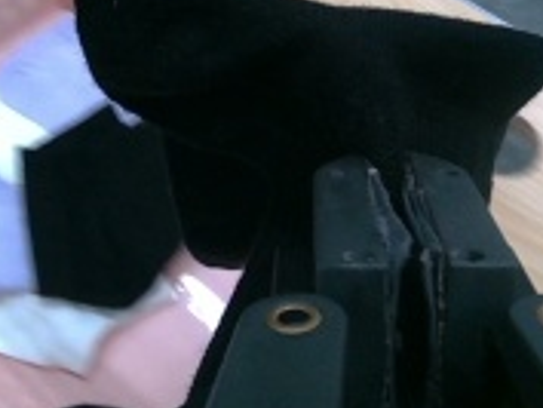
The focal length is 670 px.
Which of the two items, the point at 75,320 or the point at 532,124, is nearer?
the point at 75,320

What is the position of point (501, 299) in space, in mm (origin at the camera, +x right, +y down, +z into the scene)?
(27, 11, 75)

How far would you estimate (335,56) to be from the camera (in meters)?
0.096

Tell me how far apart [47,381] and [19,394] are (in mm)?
13

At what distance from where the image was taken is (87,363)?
0.333m

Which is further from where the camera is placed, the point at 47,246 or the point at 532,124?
the point at 532,124

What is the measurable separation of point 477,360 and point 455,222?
0.017 meters

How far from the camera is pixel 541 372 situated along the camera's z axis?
0.061 meters

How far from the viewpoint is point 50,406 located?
1.067ft

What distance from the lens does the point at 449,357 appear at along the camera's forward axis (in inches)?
3.04

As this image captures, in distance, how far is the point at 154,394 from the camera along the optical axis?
32.8 cm

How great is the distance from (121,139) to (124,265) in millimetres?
71

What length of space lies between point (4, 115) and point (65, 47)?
5.6cm

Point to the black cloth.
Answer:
(292, 96)

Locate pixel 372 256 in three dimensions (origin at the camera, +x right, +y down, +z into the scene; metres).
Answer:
(0.012, 0.006, 0.078)

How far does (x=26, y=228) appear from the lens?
35.4 centimetres

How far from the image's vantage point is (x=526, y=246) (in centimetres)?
36.3
